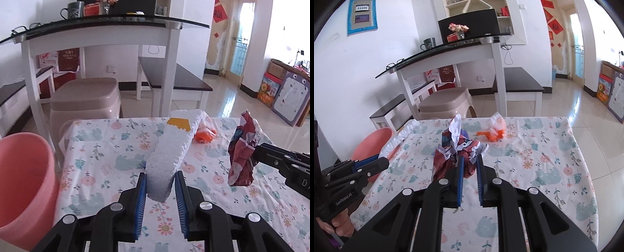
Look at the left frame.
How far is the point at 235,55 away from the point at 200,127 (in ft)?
10.53

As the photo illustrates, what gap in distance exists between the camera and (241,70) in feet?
8.63

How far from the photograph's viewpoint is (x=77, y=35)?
45.8 cm

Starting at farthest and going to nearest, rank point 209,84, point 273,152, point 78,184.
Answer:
point 209,84
point 78,184
point 273,152

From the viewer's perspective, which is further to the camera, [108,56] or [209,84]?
[209,84]

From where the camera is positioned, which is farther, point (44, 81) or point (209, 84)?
point (209, 84)

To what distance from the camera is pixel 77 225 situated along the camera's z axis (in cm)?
6.1

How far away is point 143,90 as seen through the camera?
1814 mm

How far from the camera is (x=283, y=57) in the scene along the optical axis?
71.81 inches

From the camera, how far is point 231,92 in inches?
90.35

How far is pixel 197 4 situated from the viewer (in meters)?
1.38

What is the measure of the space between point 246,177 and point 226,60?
3.41 m

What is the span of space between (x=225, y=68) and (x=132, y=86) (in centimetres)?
225.7

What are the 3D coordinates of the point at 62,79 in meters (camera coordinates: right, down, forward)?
(-0.969, -0.505, 1.416)

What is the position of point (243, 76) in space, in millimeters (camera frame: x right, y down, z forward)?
(1524, -888, 2360)

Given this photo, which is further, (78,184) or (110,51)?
(110,51)

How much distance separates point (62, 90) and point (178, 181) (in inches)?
26.09

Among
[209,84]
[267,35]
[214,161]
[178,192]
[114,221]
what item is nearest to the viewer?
[114,221]

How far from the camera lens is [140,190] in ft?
0.31

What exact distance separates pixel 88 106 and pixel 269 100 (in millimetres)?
2444

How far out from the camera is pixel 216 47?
2.83 metres

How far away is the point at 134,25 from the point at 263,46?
230.0cm

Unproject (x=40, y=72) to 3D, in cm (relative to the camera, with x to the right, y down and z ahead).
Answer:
(-92.6, -45.0, 97.9)
